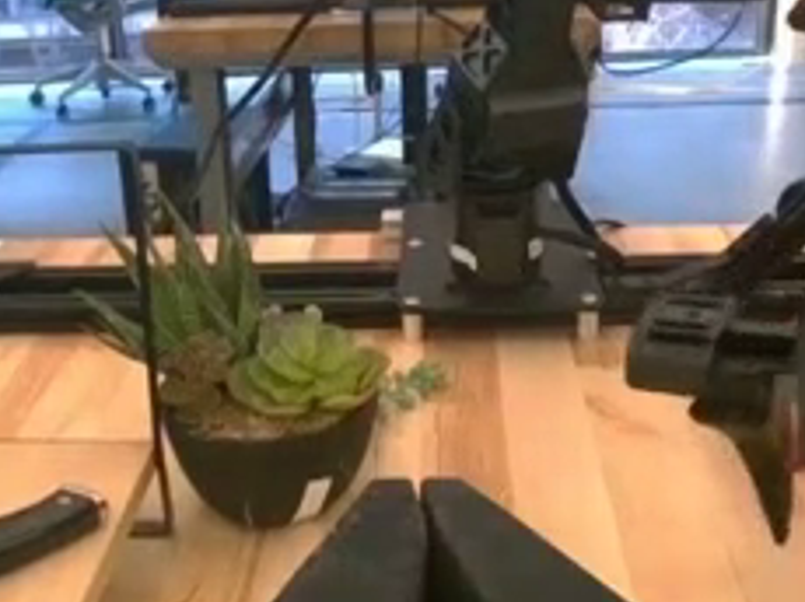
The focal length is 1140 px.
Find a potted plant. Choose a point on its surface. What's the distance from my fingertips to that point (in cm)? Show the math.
Where the fingertips would meet: pixel (434, 528), depth ≈ 11.0 cm
Potted plant: pixel (278, 386), depth ≈ 50.4 cm
Ahead = object depth - fingertip depth = 50.4 - 11.0 = 39.4 cm
Right of the fingertips ≈ -3.3 cm
Down from the fingertips ≈ 0.6 cm
Total distance = √(ahead² + right² + down²) = √(39.4² + (-3.3)² + 0.6²) = 39.5 cm
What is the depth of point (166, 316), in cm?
50.8
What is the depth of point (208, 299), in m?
0.513
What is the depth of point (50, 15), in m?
3.848
